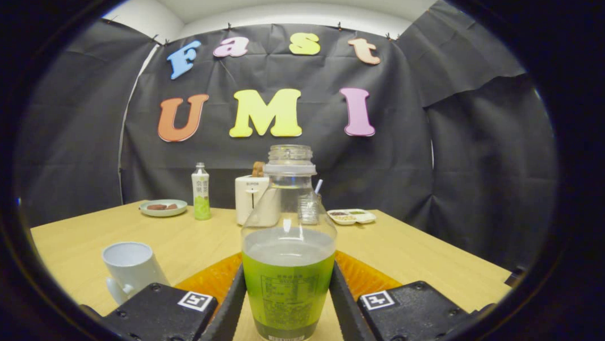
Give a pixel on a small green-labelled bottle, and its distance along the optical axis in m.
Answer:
(200, 191), 0.542 m

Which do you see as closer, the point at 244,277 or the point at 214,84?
the point at 244,277

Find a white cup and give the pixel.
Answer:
(130,264)

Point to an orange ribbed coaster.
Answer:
[369,278]

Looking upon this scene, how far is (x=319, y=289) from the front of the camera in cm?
9.9

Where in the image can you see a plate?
(163,207)

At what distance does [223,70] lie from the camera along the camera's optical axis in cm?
81.8

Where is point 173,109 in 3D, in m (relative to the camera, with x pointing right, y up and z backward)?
(-0.710, 0.400, -0.777)

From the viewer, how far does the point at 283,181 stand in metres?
0.114

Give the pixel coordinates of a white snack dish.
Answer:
(352, 216)

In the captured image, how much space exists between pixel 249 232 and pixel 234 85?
965mm

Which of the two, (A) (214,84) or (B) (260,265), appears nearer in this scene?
(B) (260,265)

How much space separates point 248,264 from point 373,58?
1.272 meters

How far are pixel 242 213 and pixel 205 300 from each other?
0.466 m

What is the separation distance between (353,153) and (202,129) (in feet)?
2.463

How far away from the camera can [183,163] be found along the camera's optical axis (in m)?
0.768

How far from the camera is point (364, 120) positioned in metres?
0.851

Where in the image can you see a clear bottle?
(288, 287)

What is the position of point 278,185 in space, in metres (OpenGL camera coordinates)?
(-0.015, -0.011, -0.114)

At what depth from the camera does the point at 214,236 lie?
40.7 centimetres

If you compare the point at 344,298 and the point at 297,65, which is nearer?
the point at 344,298

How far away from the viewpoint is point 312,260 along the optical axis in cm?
9.5

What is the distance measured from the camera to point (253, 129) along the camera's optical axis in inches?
32.24
